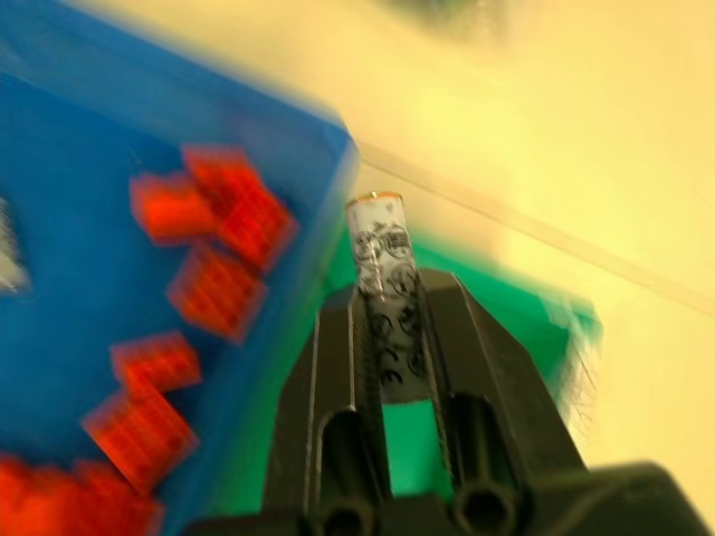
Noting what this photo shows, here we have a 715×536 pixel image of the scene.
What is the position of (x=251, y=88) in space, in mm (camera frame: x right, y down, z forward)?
(-45, -82, 200)

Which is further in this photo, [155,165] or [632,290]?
[632,290]

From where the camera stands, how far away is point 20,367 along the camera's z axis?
184 mm

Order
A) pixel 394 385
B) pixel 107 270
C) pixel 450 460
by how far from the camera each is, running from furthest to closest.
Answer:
pixel 107 270
pixel 394 385
pixel 450 460

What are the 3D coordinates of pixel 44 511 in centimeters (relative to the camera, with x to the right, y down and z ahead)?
(-11.6, 9.2, 16.4)

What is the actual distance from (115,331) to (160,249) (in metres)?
0.04

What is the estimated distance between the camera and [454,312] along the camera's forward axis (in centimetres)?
7.6

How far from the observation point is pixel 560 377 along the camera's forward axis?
20.8 cm

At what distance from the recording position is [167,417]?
0.604 ft

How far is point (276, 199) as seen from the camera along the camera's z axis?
0.739 ft

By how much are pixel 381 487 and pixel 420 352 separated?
0.104ft

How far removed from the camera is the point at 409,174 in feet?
0.91

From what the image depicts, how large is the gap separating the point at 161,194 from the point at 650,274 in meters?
0.34

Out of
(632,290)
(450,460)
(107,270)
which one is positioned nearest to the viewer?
(450,460)

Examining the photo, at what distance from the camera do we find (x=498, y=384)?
2.50 inches

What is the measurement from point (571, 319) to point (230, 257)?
0.548 feet

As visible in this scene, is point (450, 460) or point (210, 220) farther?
point (210, 220)

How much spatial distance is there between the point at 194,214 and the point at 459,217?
165 mm

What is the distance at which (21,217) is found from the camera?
199 mm

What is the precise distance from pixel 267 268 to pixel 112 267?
72mm

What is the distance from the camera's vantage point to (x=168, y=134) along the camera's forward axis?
0.22 m

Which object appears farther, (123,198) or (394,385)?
(123,198)

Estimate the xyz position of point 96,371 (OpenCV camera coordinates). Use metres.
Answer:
(-0.112, 0.045, 0.191)
